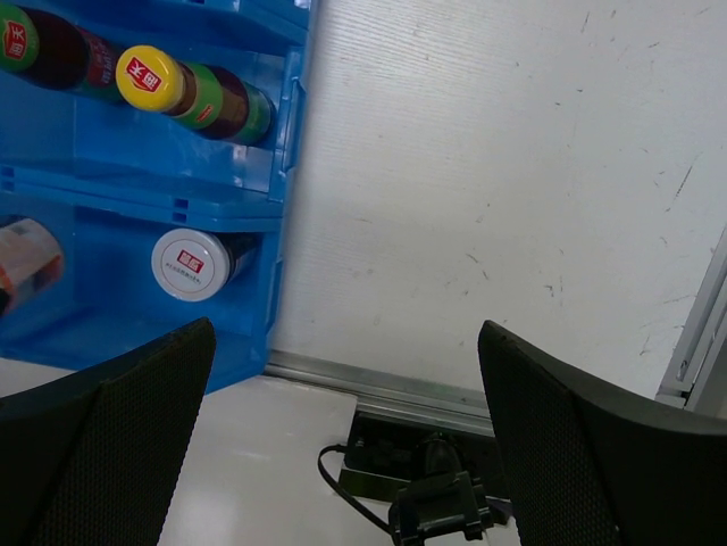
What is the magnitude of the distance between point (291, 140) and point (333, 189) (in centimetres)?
6.9

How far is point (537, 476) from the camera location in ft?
0.32

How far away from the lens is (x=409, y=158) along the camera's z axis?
42.6 centimetres

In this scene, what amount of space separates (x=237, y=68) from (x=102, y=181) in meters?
0.16

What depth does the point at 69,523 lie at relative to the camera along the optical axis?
0.08 m

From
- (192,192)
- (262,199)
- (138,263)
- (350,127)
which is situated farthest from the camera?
(138,263)

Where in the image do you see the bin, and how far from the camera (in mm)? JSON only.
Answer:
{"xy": [290, 170], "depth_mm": 387}

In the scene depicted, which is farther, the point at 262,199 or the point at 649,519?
the point at 262,199

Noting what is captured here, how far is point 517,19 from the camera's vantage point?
0.39m

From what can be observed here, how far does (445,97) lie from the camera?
0.41 metres

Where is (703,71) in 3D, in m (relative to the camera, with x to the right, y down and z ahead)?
(0.305, -0.187, 0.395)

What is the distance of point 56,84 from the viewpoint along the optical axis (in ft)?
1.08

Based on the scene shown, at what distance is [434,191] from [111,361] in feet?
1.21

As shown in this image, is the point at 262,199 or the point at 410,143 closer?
the point at 262,199

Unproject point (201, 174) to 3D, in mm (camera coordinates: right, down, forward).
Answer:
(-160, -103, 437)

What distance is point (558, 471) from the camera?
0.291ft

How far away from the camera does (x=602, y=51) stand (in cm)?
39.5

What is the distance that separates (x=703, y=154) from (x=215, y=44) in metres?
0.46

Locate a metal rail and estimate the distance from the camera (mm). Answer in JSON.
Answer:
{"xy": [375, 387], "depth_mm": 487}
